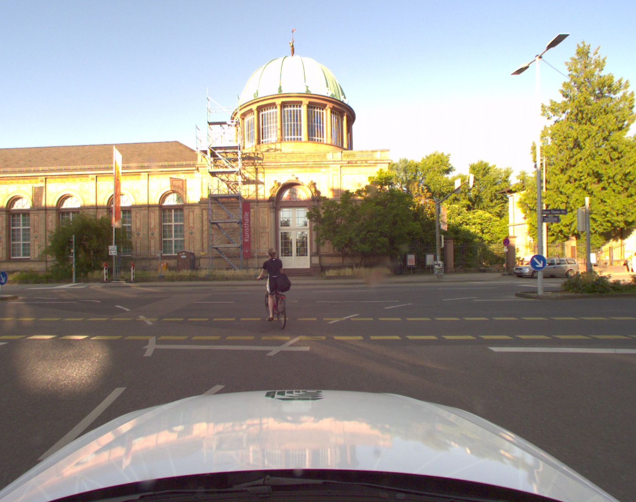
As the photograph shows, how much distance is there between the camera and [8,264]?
2962cm

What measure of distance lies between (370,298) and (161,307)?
7337mm

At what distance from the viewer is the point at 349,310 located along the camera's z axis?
10.1 metres

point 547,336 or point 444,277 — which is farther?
point 444,277

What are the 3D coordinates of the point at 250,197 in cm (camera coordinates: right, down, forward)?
(-595, -454, 2951)

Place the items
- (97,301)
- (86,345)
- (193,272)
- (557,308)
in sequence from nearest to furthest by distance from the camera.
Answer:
(86,345) < (557,308) < (97,301) < (193,272)

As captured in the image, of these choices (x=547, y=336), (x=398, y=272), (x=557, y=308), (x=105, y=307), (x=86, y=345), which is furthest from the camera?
(x=398, y=272)

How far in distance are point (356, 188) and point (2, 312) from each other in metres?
25.1

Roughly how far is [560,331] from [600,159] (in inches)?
1211

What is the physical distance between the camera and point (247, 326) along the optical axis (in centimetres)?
781

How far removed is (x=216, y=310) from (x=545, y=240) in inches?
1265

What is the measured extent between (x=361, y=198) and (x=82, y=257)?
23350 millimetres

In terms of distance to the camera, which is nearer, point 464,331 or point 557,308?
point 464,331

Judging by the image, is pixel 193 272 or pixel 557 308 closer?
pixel 557 308

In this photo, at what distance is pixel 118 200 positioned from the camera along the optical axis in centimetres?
2614

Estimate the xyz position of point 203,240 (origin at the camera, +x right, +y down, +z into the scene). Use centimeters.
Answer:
(-1001, -88, 2920)

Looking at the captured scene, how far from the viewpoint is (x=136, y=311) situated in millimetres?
10078

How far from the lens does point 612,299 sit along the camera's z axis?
12.3m

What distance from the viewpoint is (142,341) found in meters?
6.33

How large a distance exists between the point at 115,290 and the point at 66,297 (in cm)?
440

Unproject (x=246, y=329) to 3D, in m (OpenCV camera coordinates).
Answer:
(-1.60, 1.72, 7.49)

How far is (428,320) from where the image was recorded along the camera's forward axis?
856cm

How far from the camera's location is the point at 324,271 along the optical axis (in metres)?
29.4
